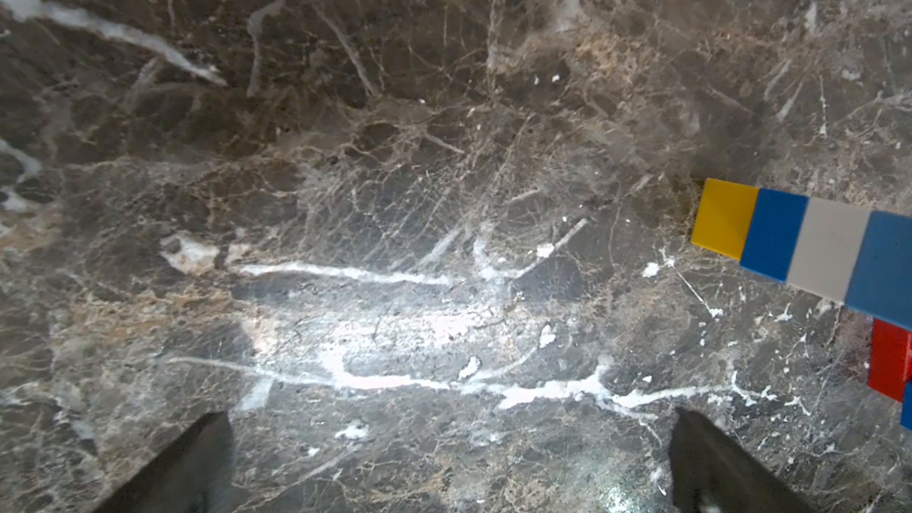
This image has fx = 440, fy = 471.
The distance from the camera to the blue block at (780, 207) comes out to one hundred seventy-two millimetres.
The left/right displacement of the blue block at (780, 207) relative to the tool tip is one hundred thirty millimetres right.
